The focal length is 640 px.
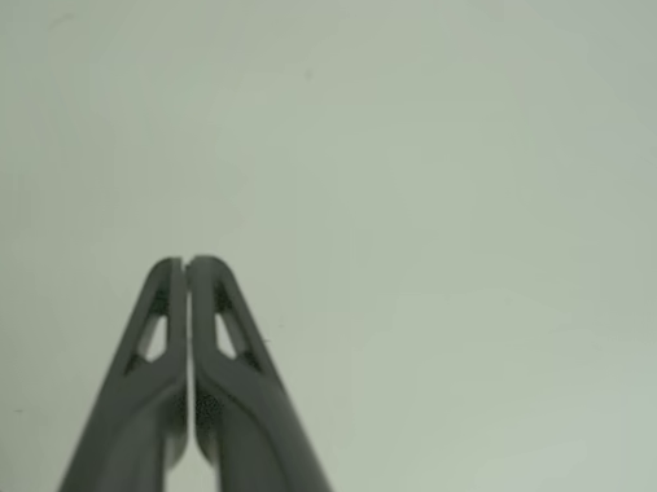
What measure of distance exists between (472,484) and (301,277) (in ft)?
1.613

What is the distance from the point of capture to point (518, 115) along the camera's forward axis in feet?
2.324

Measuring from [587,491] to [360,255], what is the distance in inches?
23.85

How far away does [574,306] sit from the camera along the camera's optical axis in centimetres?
87.0

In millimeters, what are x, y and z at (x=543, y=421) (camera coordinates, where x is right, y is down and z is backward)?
(293, 245, -984)

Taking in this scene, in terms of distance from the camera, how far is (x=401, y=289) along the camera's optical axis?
814 millimetres

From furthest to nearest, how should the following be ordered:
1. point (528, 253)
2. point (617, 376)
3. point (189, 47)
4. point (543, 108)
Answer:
point (617, 376) > point (528, 253) > point (543, 108) > point (189, 47)

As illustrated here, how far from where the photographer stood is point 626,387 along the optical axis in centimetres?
96.7

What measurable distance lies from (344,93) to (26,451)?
2.254ft

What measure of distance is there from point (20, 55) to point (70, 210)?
0.596 ft

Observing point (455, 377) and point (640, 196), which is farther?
point (455, 377)

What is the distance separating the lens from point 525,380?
0.934 metres

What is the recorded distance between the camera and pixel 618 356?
930 mm

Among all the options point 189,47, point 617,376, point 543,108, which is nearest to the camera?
point 189,47

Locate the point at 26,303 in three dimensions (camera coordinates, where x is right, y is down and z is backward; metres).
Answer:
(-0.368, 0.073, -0.730)

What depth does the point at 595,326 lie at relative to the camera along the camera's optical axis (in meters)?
0.895

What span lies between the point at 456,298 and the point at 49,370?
0.531 metres

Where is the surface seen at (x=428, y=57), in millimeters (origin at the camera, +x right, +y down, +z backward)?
(95, -185, -653)

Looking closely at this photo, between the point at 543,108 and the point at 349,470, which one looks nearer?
the point at 543,108

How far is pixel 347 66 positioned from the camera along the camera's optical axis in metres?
0.642

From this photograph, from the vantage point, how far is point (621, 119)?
0.732m

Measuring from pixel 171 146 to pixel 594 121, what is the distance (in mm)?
438

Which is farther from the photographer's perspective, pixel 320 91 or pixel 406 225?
pixel 406 225
